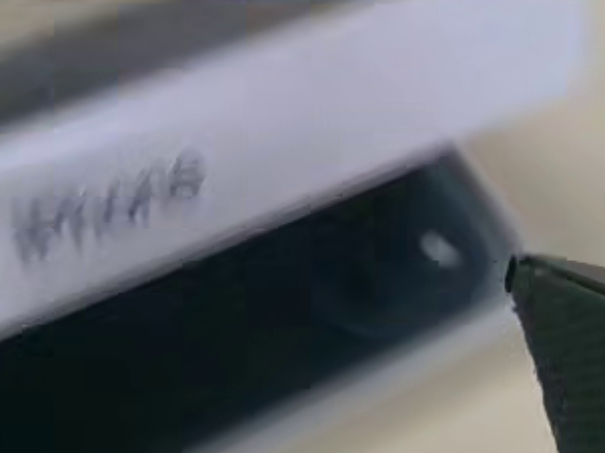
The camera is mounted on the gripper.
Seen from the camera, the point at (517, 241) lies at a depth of 0.201m.
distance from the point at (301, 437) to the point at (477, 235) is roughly 0.065m
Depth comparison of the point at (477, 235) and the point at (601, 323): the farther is the point at (477, 235).
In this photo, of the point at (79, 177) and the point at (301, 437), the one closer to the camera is the point at (79, 177).
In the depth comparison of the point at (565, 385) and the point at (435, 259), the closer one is the point at (565, 385).
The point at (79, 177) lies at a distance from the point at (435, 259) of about 0.102m.
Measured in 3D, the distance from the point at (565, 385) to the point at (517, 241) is 0.110m.
